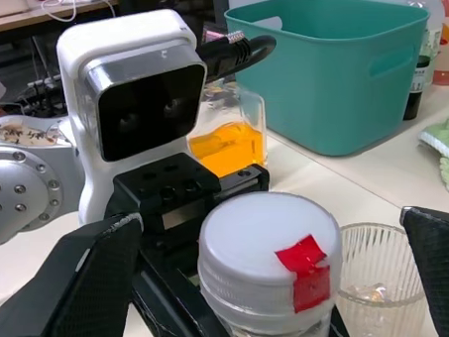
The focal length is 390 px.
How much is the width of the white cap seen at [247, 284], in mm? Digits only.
34

